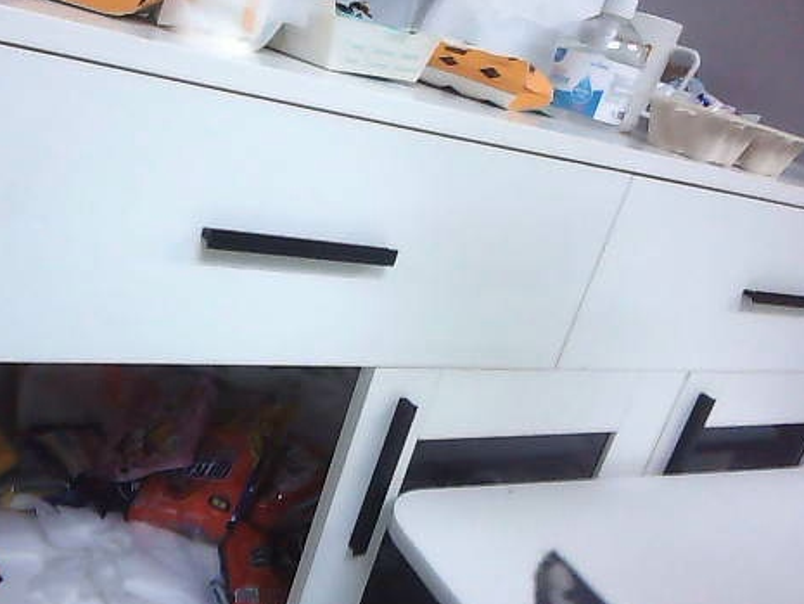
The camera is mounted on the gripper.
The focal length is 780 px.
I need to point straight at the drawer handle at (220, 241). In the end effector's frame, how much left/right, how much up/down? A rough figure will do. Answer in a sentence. The gripper should go 46 mm left and 158 mm down.
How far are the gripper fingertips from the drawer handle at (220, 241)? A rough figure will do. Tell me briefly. 402 mm.
